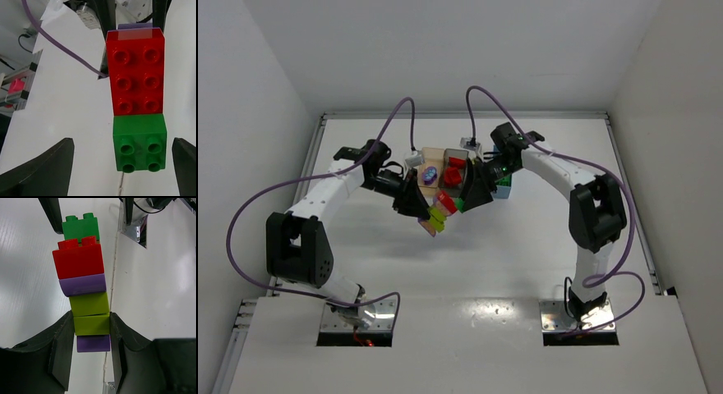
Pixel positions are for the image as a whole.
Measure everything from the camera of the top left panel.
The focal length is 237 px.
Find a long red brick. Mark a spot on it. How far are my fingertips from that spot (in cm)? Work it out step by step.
Where the fingertips would meet: at (122, 145), depth ≈ 14.9 cm
Long red brick: at (135, 71), depth ≈ 13.4 cm
Forward = object depth − fingertip depth = 13.4 − 14.9 = -1.5 cm
Right of the fingertips ≈ 0.8 cm
Down from the fingertips ≈ -4.4 cm
Distance = √(forward² + right² + down²) = √((-1.5)² + 0.8² + (-4.4)²) = 4.7 cm
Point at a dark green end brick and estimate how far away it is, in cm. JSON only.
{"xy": [138, 142], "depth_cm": 13.6}
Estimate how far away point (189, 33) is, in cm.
41.2
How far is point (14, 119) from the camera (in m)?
0.85
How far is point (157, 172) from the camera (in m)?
0.37
